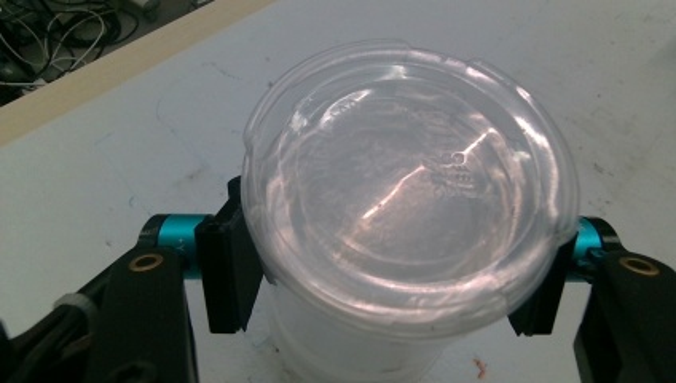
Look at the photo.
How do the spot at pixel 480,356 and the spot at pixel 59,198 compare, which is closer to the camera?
The spot at pixel 480,356
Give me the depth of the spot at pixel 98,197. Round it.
26 cm
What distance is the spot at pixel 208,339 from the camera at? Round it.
21 cm
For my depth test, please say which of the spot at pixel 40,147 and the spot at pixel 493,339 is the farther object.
The spot at pixel 40,147
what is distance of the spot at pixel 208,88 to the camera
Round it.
31 cm
